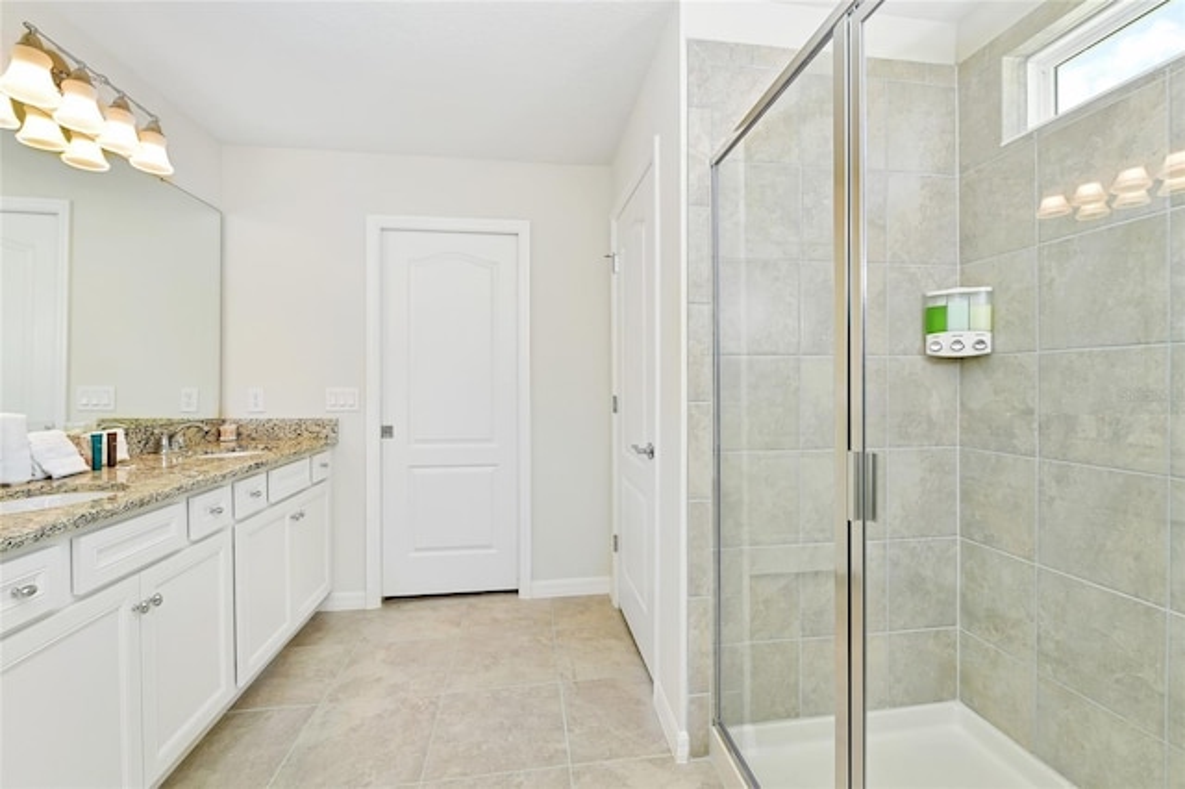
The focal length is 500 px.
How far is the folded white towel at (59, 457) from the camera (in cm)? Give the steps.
Opposite edges: (33, 461), (87, 462)
Real size ≈ 16.7 cm
Apparent size = sqrt((87 - 33)^2 + (462 - 461)^2) = 54 px
Depth = focal length * real size / apparent size = 500 * 16.7 / 54 = 154.6 cm
